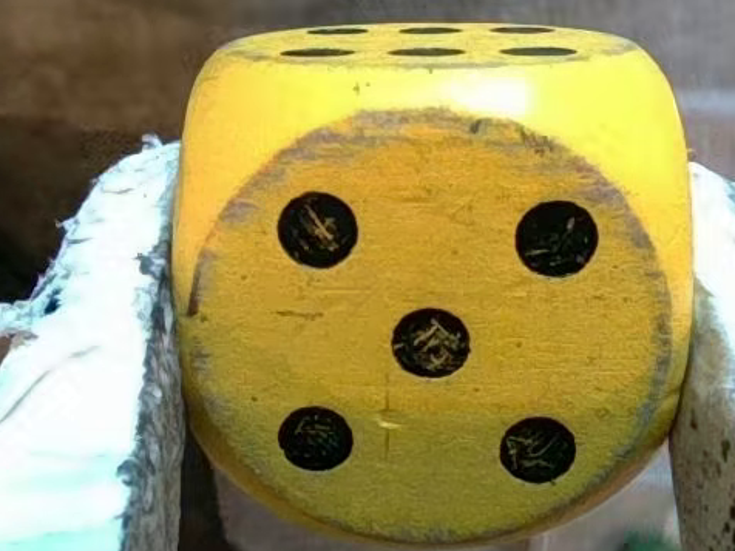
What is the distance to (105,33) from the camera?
64.9cm

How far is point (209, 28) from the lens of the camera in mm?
651

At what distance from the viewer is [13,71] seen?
655 millimetres

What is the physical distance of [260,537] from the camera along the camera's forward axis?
0.77 metres

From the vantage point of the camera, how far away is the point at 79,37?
649 mm

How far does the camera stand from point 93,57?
653mm
